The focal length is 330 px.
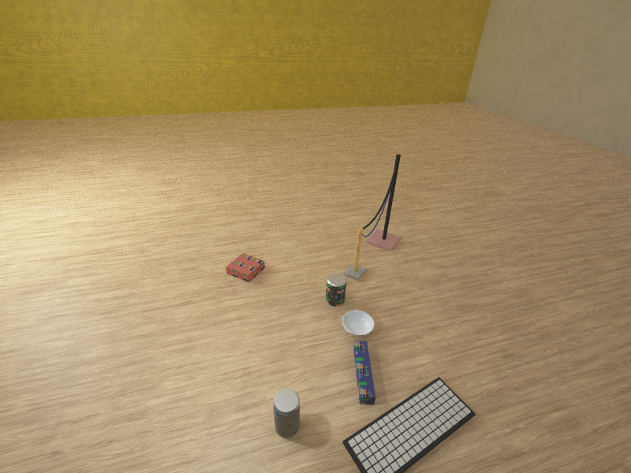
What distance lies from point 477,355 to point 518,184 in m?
1.622

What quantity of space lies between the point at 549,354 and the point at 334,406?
0.750 m

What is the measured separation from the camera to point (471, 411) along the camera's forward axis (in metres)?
0.909

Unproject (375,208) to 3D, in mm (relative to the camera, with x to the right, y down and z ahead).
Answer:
(346, -163, 1904)

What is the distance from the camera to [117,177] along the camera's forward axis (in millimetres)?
2164

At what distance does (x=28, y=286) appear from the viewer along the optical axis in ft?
4.239

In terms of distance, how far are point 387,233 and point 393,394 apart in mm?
854

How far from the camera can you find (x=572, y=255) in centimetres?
156.3

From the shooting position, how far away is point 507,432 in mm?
878

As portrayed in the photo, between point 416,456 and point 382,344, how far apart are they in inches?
13.65

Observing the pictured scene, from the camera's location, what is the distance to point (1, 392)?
93.3 centimetres

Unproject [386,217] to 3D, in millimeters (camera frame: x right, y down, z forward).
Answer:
(336, -87, 1543)

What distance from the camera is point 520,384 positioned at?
0.997 meters

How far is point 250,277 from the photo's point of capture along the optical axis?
4.395 feet

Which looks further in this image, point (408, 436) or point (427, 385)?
point (427, 385)

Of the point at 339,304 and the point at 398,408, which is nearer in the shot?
the point at 398,408

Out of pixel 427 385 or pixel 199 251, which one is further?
pixel 199 251
